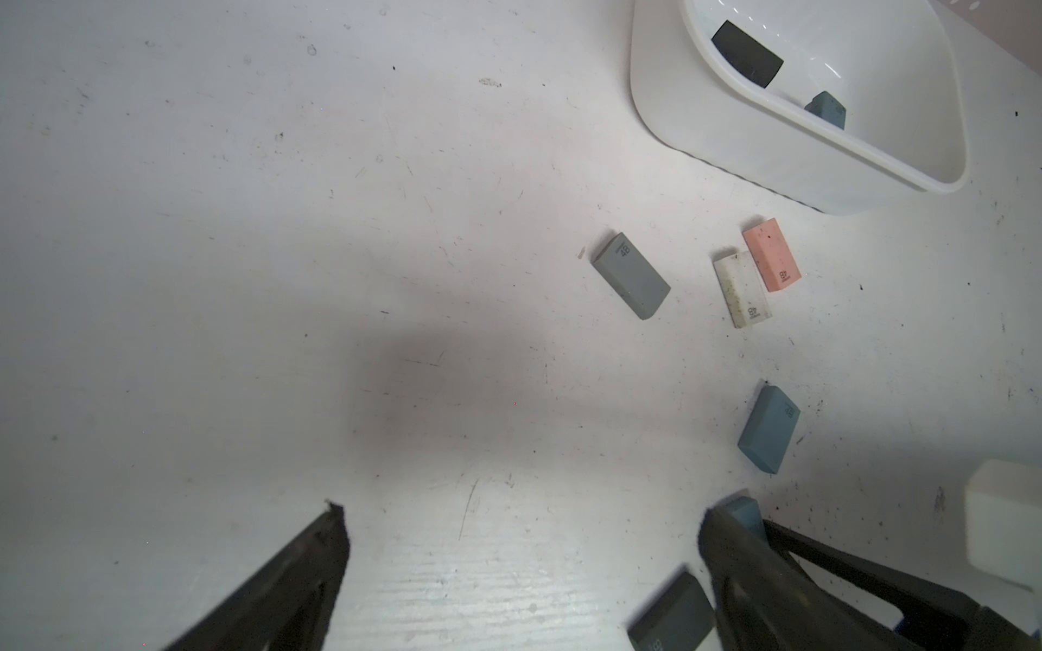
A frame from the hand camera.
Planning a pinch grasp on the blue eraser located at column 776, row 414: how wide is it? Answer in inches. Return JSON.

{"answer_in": 1.2}

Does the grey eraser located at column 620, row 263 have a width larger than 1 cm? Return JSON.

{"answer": true}

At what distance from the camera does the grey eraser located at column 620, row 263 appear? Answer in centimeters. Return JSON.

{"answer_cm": 20.9}

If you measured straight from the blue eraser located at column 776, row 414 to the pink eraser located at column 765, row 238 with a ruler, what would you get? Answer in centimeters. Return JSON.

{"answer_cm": 11.0}

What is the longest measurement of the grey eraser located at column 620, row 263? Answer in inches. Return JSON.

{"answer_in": 1.8}

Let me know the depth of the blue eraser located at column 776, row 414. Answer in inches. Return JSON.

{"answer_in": 8.9}

